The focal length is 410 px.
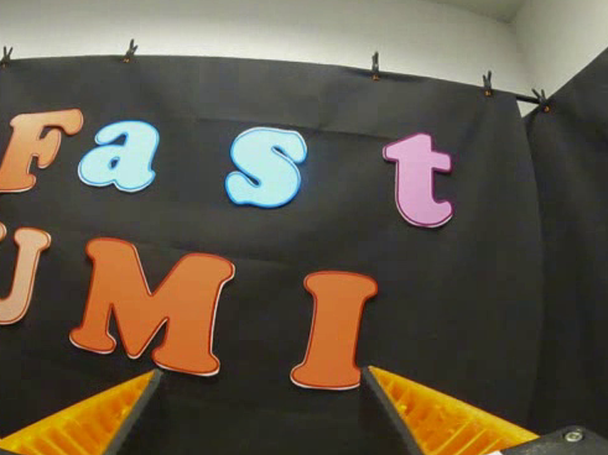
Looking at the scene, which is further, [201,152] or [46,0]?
[46,0]

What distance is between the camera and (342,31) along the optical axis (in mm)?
2104

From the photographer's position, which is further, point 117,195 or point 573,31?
point 573,31

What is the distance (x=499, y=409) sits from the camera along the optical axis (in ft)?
2.513

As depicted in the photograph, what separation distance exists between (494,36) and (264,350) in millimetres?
2773

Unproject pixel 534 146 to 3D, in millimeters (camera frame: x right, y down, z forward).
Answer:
(711, -262, 1038)

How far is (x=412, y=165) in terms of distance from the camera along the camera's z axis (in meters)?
0.933

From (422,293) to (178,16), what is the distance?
87.00 inches

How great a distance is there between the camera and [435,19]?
7.399ft

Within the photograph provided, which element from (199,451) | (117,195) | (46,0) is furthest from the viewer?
(46,0)

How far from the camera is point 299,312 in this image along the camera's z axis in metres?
0.817

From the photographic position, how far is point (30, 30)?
1.807 m

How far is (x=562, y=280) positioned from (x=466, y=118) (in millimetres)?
567

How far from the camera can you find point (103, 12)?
192.0 centimetres

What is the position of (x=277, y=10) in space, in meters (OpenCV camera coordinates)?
(-0.128, -1.509, 2.091)

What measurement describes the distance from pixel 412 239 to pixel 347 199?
18.2cm

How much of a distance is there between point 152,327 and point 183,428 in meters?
0.270

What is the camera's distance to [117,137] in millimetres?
889

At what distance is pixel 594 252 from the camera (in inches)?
29.55

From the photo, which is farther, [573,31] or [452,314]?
[573,31]

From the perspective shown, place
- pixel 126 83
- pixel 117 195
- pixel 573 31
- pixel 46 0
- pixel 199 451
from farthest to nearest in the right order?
pixel 46 0, pixel 573 31, pixel 126 83, pixel 117 195, pixel 199 451

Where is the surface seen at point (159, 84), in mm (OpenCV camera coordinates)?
(-396, -447, 975)

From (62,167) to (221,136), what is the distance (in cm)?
41.6
